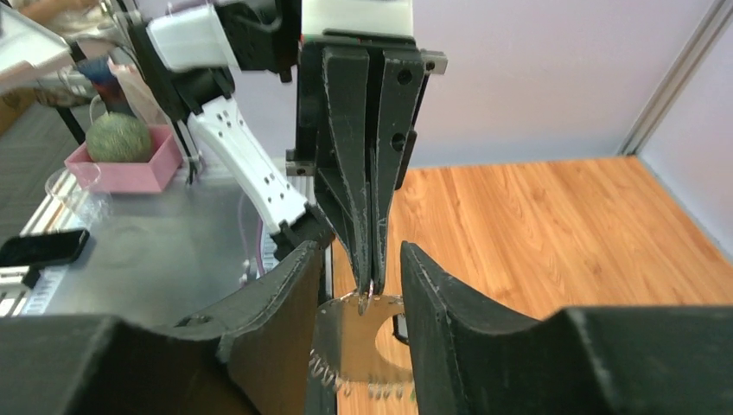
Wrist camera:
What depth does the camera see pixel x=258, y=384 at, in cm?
~6.6 cm.
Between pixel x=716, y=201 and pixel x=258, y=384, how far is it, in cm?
~93.5 cm.
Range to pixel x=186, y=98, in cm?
~46.5 cm.
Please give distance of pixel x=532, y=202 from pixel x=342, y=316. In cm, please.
~66.1 cm.
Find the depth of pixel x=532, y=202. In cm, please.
~75.7 cm.
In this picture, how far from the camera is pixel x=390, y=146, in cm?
~19.2 cm.
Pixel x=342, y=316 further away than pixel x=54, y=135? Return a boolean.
False
